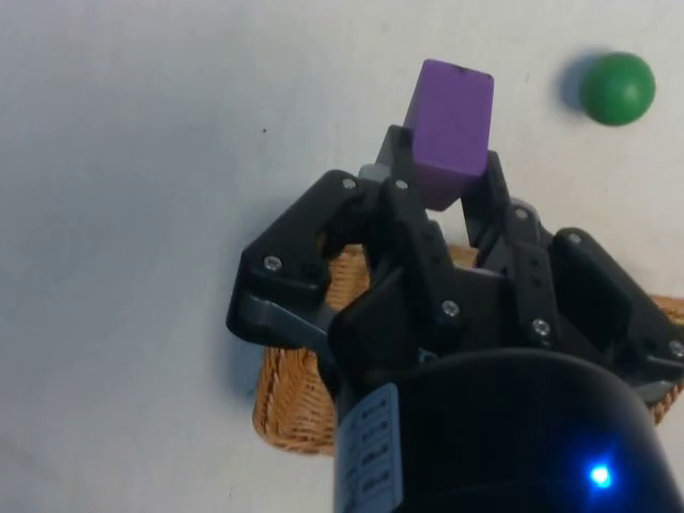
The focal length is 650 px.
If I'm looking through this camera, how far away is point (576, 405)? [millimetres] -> Around 112 mm.
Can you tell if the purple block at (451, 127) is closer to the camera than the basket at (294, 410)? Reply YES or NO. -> YES
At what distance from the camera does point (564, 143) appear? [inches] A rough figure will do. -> About 17 in.
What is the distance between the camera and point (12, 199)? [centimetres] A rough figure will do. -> Point (12, 199) sits about 43 cm away.
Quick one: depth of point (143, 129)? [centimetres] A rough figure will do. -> The depth is 41 cm.
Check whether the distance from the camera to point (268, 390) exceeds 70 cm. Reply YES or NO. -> NO
